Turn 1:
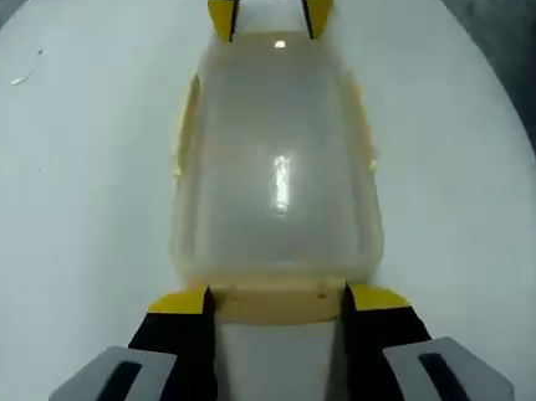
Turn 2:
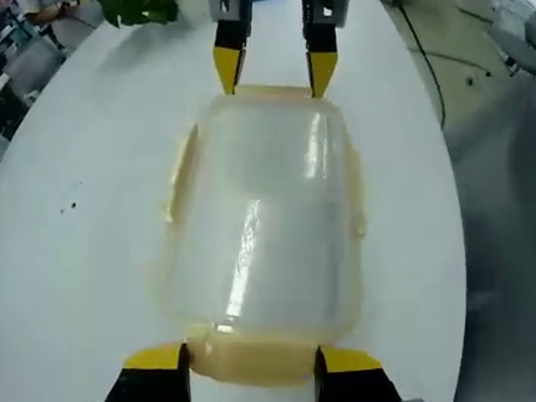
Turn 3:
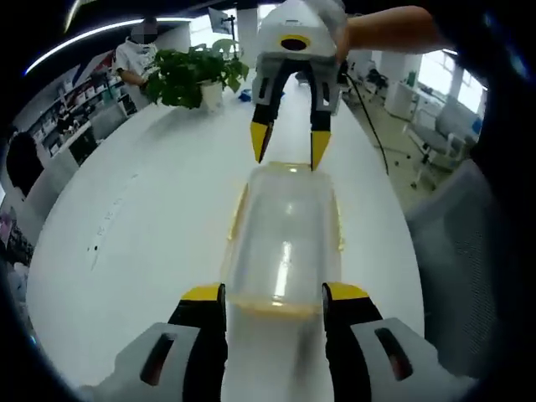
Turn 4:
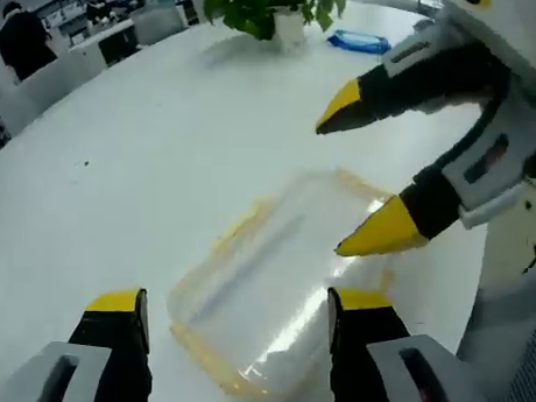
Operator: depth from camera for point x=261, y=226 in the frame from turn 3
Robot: Approx. 26.2 centimetres.
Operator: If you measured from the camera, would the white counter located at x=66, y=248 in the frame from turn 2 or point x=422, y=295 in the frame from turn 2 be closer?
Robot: Point x=422, y=295 in the frame from turn 2.
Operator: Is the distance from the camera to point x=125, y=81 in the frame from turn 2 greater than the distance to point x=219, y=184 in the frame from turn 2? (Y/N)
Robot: Y.
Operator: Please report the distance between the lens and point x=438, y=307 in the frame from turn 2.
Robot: Approx. 23.3 centimetres.
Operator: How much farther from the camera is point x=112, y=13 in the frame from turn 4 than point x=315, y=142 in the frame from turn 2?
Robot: 209.1 centimetres.
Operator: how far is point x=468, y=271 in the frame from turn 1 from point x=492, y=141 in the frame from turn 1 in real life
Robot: Approx. 11.3 centimetres.
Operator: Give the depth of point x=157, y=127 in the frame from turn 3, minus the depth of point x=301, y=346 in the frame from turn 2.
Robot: 43.1 centimetres.
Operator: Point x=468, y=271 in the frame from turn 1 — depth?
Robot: Approx. 12.5 centimetres.
